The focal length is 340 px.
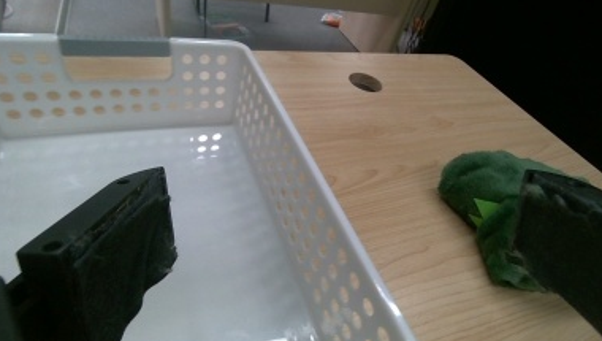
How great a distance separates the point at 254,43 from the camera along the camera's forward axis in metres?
1.905

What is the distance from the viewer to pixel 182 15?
192.9cm

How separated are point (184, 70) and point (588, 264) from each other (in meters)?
0.304

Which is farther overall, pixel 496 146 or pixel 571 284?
pixel 496 146

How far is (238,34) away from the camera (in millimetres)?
1945

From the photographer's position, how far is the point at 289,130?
0.776ft

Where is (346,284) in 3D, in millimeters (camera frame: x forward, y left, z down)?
(187, -25, 63)

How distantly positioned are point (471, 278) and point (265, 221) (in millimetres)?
178

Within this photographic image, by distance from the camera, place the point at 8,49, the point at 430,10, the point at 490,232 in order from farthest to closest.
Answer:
1. the point at 430,10
2. the point at 490,232
3. the point at 8,49

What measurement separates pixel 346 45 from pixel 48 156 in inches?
83.06

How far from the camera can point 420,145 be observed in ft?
1.335

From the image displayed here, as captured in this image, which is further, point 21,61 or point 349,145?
point 349,145

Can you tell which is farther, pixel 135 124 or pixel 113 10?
pixel 113 10

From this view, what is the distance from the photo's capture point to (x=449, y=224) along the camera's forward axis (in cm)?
32.4

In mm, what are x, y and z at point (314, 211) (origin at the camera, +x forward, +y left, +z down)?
(213, -8, 26)

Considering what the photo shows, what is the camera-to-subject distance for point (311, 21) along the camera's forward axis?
233.3 centimetres

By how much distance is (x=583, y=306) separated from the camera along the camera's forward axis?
0.225 feet

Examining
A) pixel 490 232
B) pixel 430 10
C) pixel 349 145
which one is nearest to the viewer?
pixel 490 232

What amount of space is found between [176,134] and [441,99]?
1.231 feet

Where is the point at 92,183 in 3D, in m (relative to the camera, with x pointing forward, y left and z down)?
(0.267, 0.162, 0.010)

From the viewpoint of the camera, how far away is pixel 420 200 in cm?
33.8

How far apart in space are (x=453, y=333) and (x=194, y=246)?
0.197 meters

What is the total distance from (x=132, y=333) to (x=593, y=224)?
0.725 ft
